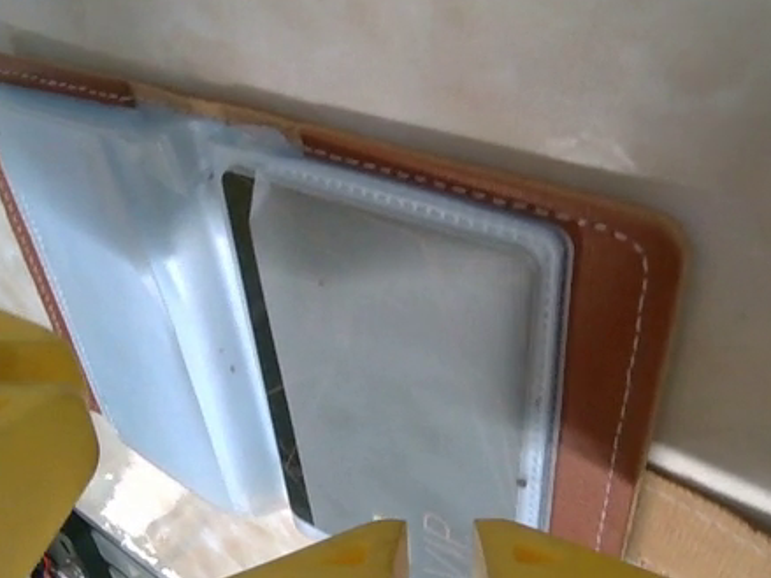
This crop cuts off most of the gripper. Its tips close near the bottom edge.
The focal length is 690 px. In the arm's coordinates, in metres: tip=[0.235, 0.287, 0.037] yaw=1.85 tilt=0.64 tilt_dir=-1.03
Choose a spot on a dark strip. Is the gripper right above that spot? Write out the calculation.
Dark strip: pixel (266, 362)
Where the gripper would land: (508, 468)
Gap right in the picture ≈ -0.050 m
Gap up in the picture ≈ -0.001 m
Picture right, in the arm's axes = (cos(yaw), sin(yaw)) = (cos(1.85), sin(1.85)) = (-0.276, 0.961)
Picture up, in the arm's axes = (-sin(yaw), cos(yaw)) = (-0.961, -0.276)
Move = gap right * picture right + gap up * picture up = -0.050 * (-0.276, 0.961) + (-0.001) * (-0.961, -0.276) = (0.015, -0.048) m
Goal = tip + move = (0.235, 0.287) + (0.015, -0.048) = (0.250, 0.239) m
Distance to move = sqrt(0.015^2 + (-0.048)^2) = 0.050 m
Lined up (within 0.02 m)? 0.050 >= 0.02, so no
